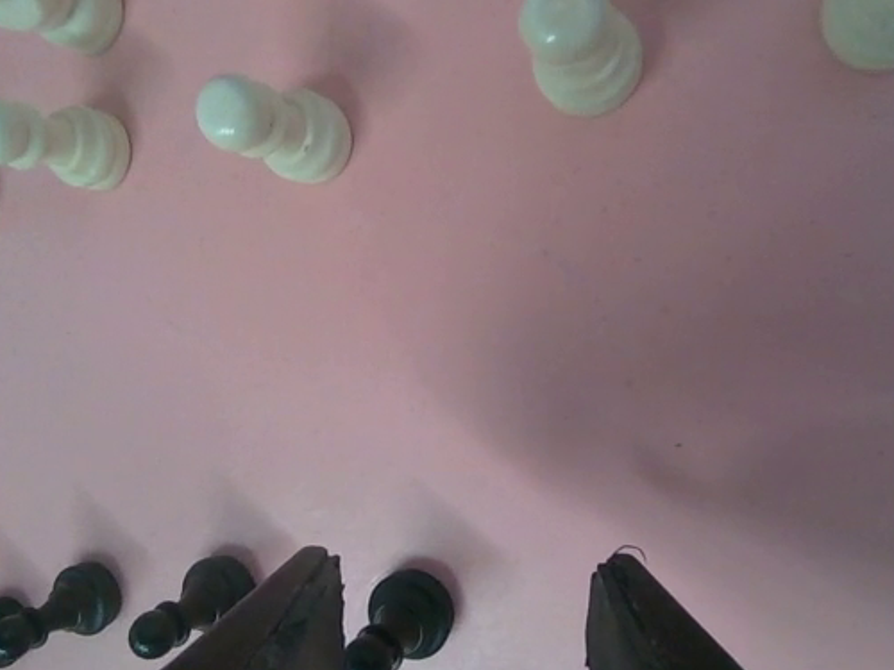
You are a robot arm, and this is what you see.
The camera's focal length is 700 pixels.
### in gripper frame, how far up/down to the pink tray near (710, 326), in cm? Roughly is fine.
3 cm up

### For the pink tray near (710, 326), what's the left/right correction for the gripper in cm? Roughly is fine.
4 cm to the right

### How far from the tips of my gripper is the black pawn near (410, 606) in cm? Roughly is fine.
3 cm

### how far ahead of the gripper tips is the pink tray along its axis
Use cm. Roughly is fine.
3 cm

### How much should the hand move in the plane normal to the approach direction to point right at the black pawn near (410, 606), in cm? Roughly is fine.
1 cm to the left, then 2 cm down

